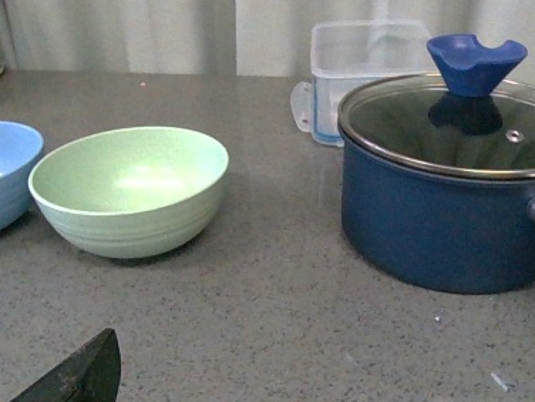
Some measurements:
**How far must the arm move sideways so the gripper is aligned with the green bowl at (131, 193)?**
Best guess: 139 millimetres left.

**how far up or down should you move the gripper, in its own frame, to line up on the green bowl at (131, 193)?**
It's 138 millimetres down in the gripper's frame.

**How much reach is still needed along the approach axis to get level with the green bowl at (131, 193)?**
About 322 millimetres.

